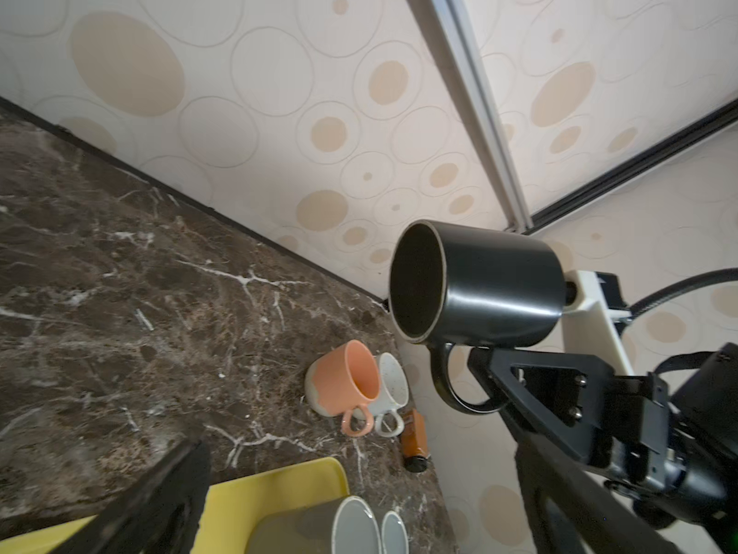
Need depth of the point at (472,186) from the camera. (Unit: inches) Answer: approx. 26 inches
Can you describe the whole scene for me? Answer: A tilted view shows a dark brown marbled surface against pale walls patterned with circles and ovals. A black mug is up in the air beside a black mechanical gripper, while a peach-orange mug and a white mug stand together on the surface near a small orange bottle. A yellow tray with more mugs sits along the bottom of the picture.
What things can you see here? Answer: Several mugs, a yellow tray, a small orange bottle, a black robotic gripper, a marbled surface and patterned walls.
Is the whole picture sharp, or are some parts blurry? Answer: Most of it is reasonably clear, but the dark shapes along the bottom edge are blurry.
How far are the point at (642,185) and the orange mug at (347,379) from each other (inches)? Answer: approx. 31 inches
